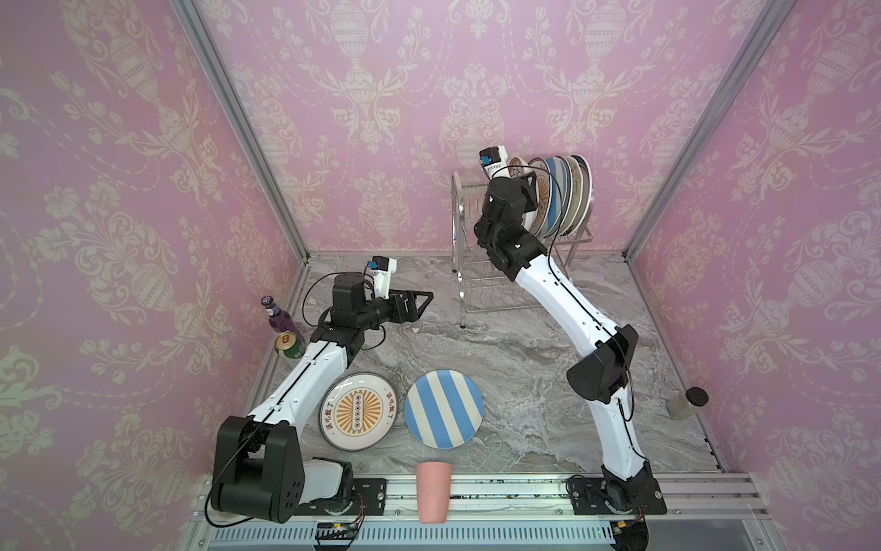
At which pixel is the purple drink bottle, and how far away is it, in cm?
(280, 320), 89.3 cm
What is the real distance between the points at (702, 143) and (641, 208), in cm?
25.1
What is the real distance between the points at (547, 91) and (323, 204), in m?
0.74
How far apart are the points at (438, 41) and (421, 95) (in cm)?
12.3
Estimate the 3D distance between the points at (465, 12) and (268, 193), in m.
0.73
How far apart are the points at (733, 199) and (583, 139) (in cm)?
39.0
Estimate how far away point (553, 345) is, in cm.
99.9
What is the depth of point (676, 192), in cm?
103.2
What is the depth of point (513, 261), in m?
0.60
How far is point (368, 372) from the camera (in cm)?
94.1
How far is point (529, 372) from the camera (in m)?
0.94
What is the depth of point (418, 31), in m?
0.75
